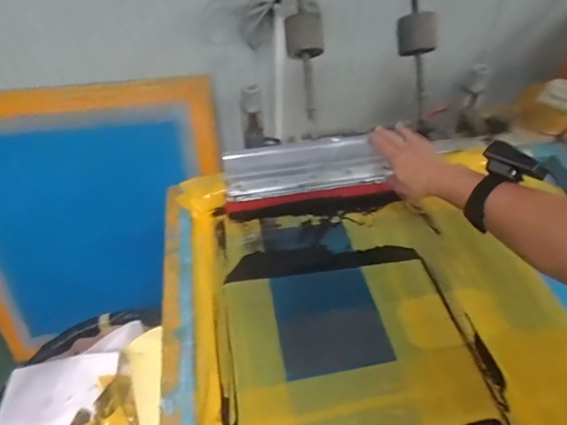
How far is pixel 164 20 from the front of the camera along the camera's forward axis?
95.2 cm

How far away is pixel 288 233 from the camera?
0.713 m

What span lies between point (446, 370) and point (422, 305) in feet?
0.323

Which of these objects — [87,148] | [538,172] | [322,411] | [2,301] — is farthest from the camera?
[2,301]

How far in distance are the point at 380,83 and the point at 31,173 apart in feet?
3.008

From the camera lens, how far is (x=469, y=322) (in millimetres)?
597

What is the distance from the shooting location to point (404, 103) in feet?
3.466

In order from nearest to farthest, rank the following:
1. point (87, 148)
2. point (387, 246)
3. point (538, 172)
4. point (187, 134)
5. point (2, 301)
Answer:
point (538, 172)
point (387, 246)
point (87, 148)
point (187, 134)
point (2, 301)

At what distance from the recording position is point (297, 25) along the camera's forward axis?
0.770 metres

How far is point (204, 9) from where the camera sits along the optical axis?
0.940m

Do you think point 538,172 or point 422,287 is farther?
point 422,287

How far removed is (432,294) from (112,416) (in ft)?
2.168

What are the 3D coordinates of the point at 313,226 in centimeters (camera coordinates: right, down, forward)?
(5.6, 2.6, 73.0)

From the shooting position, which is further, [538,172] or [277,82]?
[277,82]

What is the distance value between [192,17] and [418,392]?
932 mm

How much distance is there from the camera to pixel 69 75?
1006 millimetres

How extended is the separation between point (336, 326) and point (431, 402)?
15.7 cm

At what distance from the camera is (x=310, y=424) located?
0.499m

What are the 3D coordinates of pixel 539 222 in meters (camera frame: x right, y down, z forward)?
(0.254, 0.010, 0.386)

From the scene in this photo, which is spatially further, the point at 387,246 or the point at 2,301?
the point at 2,301

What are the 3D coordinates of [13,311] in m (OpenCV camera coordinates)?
(-0.879, 0.322, 1.264)

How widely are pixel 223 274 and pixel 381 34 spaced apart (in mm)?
649

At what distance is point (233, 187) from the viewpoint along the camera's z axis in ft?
2.292
